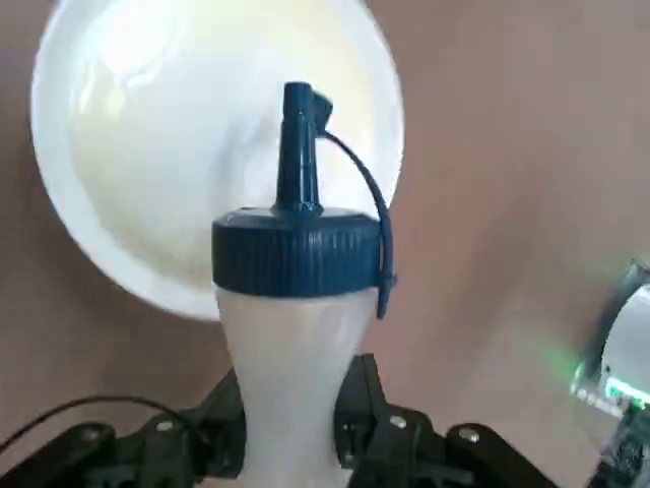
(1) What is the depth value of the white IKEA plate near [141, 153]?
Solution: 18.0 cm
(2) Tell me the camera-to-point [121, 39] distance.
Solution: 15.9 cm
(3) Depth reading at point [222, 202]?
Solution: 21.0 cm
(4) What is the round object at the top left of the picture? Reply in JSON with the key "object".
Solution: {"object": "white plate or shallow bowl"}
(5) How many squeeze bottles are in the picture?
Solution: There is one squeeze bottle.
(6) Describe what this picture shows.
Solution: A black gripper holds a translucent squeeze bottle with a dark blue cap over a brownish surface, with a round white dish behind it and part of a device with a green light at the right edge.
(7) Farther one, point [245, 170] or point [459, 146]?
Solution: point [459, 146]
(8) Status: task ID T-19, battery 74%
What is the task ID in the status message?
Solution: The task ID is T-19.
